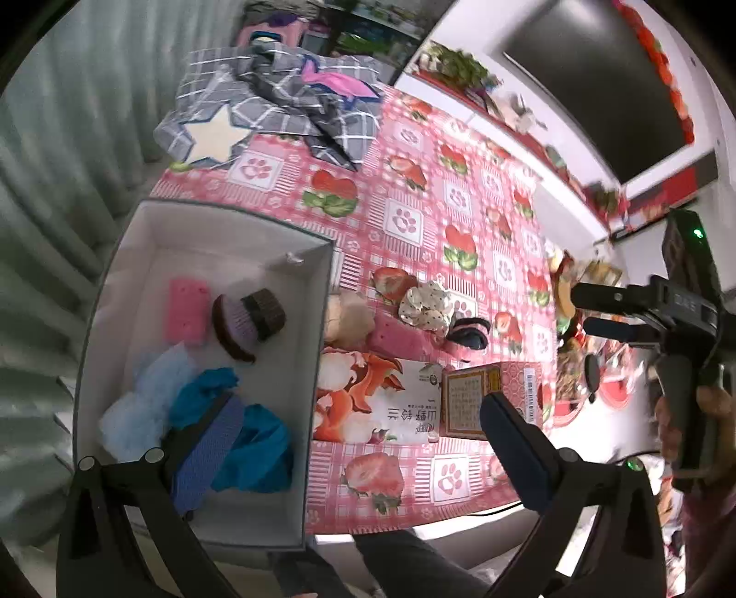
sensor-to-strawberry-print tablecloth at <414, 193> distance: 46.9 centimeters
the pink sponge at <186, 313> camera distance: 25.3 centimeters
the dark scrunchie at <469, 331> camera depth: 36.9 centimeters
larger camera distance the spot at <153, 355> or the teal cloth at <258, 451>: The spot at <153, 355>
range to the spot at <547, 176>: 177.0 centimeters
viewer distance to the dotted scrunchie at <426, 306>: 35.9 centimeters
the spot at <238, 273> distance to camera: 30.7 centimeters
